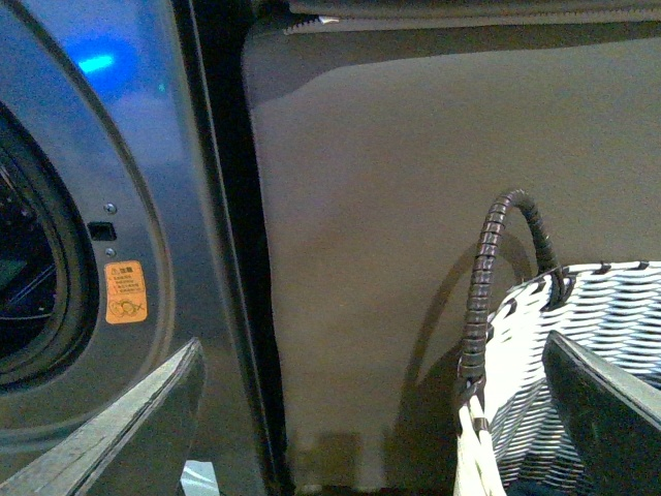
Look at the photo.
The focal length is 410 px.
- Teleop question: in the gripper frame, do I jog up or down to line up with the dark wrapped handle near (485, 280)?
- down
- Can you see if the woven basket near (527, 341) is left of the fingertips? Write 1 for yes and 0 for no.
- 0
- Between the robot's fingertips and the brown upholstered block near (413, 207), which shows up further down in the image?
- the robot's fingertips
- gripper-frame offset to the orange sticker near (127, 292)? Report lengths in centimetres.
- left: 17.1 centimetres / down: 12.1 centimetres / forward: 19.0 centimetres
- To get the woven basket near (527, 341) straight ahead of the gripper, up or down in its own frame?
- down
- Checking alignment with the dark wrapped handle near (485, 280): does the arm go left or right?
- right
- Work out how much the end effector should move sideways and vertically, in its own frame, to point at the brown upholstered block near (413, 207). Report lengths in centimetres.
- right: 5.1 centimetres / down: 5.1 centimetres
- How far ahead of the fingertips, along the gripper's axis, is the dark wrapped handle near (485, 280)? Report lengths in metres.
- 0.085 metres
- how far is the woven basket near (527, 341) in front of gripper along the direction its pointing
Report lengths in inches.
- 5.7 inches
